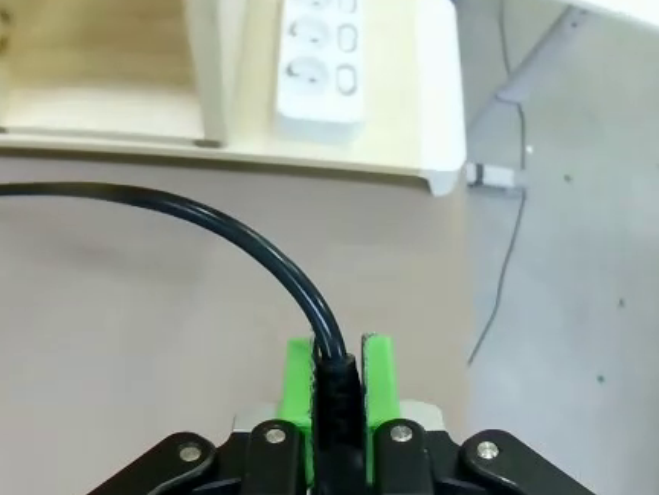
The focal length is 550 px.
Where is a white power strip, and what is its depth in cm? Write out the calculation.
Location: (321, 40)
Edge pixels: (281, 42), (363, 42)
Size in the image = 363 - 281 = 82 px
Real size ≈ 6.9 cm
Distance = focal length × real size / size in the image = 550 × 6.9 / 82 = 46.3 cm
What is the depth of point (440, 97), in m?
0.491
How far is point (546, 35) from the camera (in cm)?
90.6
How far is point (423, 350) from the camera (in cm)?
47.1
